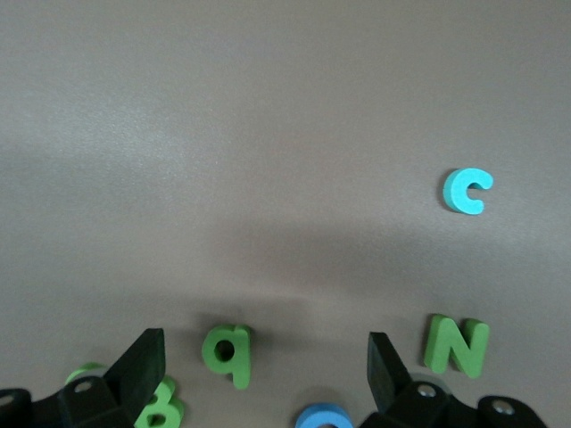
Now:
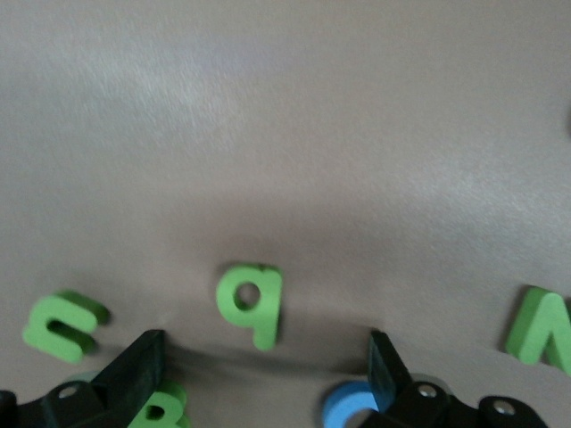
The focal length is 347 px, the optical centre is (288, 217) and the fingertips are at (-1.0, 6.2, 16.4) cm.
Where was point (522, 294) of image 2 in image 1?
[429, 321]
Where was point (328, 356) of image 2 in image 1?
[292, 388]
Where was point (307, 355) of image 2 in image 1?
[276, 389]
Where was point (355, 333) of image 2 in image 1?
[312, 371]
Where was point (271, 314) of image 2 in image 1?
[245, 361]
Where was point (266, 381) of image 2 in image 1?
[246, 413]
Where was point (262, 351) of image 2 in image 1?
[241, 390]
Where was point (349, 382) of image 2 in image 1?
[311, 405]
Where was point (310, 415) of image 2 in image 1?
out of view
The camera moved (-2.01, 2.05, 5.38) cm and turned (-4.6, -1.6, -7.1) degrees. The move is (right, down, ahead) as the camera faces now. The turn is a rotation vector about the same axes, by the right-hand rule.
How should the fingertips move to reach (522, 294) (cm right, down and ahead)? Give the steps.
In image 1: (429, 321)
Lens distortion: small
Corrected for the turn = (429, 321) rotated by (4.6, 1.6, 7.1) degrees = (425, 309)
Parallax in x = 425 - 522 = -97 px
Pixels from centre = 425 - 288 = 137 px
Depth = (focal length * move right - pixels from centre * move ahead) / parallax = (347 * (-2.01) - 137 * 5.38) / (-97) = (-697.47 - 737.06) / (-97) = -1434.53 / (-97) = 14.8 cm
Right of the camera = (x - centre x) * depth / focal length = (522 - 288) * 14.8 / 347 = 10.0 cm
Down from the camera = (y - centre y) * depth / focal length = (294 - 217) * 14.8 / 347 = 3.3 cm
From the fingertips = (right, down, depth) - fingertips = (10.0, 3.3, 14.8) - (-1.0, 6.2, 16.4) = (11.0, -2.9, -1.6) cm
Is that point where the fingertips would close? no
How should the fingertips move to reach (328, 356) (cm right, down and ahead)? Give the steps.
In image 1: (292, 388)
Lens distortion: small
Corrected for the turn = (292, 388) rotated by (4.6, 1.6, 7.1) degrees = (283, 354)
Parallax in x = 283 - 328 = -45 px
Pixels from centre = 283 - 288 = -5 px
Depth = (focal length * move right - pixels from centre * move ahead) / parallax = (347 * (-2.01) - (-5) * 5.38) / (-45) = (-697.47 - (-26.9)) / (-45) = -670.57 / (-45) = 14.9 cm
Right of the camera = (x - centre x) * depth / focal length = (328 - 288) * 14.9 / 347 = 1.7 cm
Down from the camera = (y - centre y) * depth / focal length = (356 - 217) * 14.9 / 347 = 6.0 cm
From the fingertips = (right, down, depth) - fingertips = (1.7, 6.0, 14.9) - (-1.0, 6.2, 16.4) = (2.7, -0.2, -1.5) cm
Is that point where the fingertips would close? maybe
